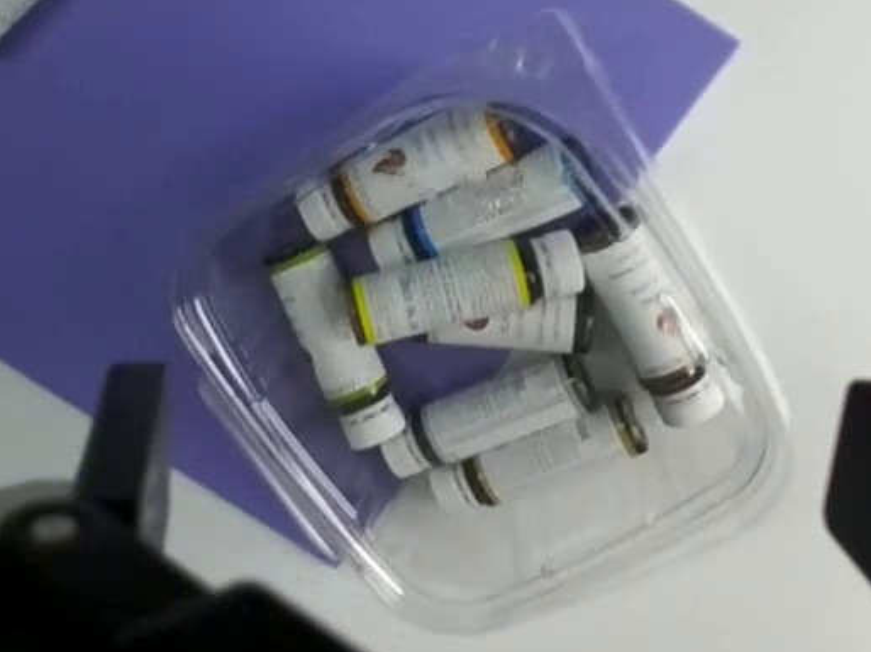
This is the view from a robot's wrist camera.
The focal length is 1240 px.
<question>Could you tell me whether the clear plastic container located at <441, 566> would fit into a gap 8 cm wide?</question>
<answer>no</answer>
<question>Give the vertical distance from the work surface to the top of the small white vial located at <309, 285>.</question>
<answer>3 cm</answer>
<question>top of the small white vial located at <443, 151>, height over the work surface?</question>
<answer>3 cm</answer>
